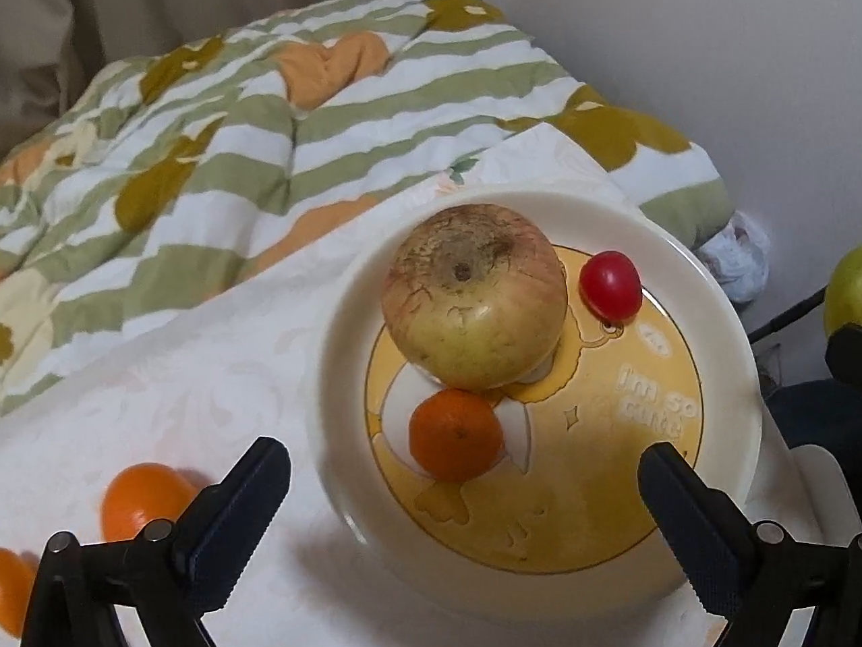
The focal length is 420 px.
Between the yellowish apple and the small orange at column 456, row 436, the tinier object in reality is the small orange.
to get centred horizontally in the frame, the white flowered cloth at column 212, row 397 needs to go right.
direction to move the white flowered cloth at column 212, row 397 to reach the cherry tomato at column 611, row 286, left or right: right
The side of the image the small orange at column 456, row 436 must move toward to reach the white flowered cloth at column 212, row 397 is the left.
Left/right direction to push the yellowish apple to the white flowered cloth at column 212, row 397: left.
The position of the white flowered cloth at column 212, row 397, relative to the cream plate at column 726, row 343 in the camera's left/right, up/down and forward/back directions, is 0.254 m left, 0.027 m down and 0.002 m forward.
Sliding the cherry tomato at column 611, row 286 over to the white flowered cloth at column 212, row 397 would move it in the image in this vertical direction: down.
